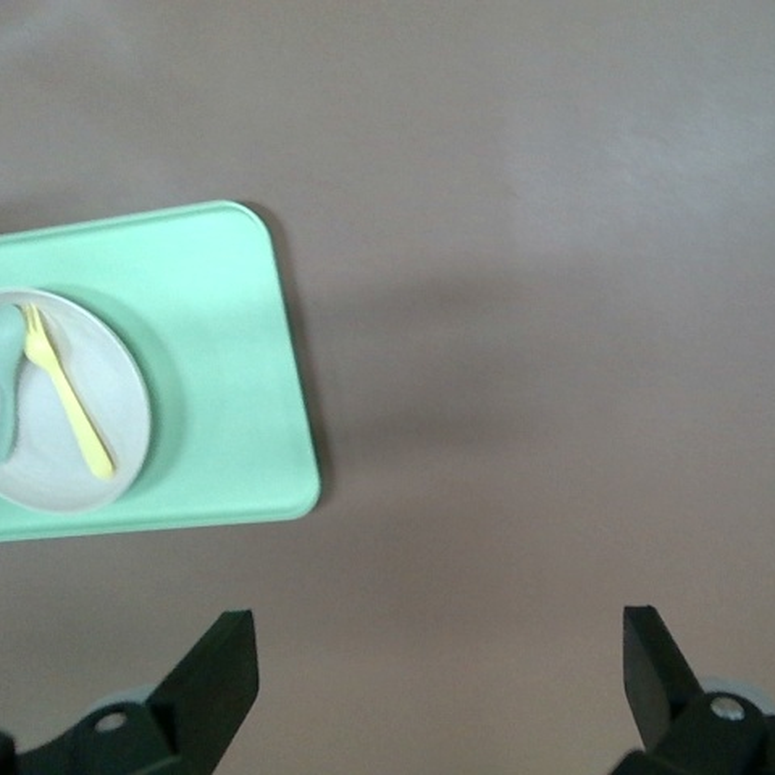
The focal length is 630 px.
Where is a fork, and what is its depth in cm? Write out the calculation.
Position in the image: (42, 354)
Endpoints: (21, 309), (104, 479)
Apparent span = √((104 - 21)² + (479 - 309)²) = 189 px
Real span ≈ 15.7 cm
Depth = focal length · real span / apparent span = 630 · 15.7 / 189 = 52.3 cm
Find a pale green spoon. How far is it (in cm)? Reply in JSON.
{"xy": [5, 326], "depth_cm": 50.2}
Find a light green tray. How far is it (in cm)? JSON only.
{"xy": [181, 281], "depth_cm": 50.3}
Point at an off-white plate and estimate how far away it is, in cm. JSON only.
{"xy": [46, 477], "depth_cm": 55.4}
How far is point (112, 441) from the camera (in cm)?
54.4
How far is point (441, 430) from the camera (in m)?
0.515
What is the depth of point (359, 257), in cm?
48.6
